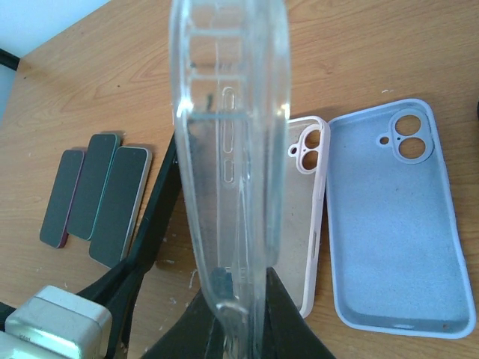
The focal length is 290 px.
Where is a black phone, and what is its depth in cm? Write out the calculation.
Location: (103, 145)
Opposite edges: (76, 235), (107, 134)
Size in the image = √((107 − 76)² + (235 − 134)²) = 106 px
Actual size ≈ 14.5 cm
Distance = focal length × actual size / size in the image = 290 × 14.5 / 106 = 39.7 cm
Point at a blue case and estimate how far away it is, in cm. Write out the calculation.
Location: (401, 278)
Opposite edges: (364, 110), (410, 334)
Size in the image = √((410 − 364)² + (334 − 110)²) = 229 px
Actual size ≈ 15.2 cm
Distance = focal length × actual size / size in the image = 290 × 15.2 / 229 = 19.2 cm
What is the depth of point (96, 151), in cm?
41.3
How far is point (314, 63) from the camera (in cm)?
26.5
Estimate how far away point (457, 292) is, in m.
0.169
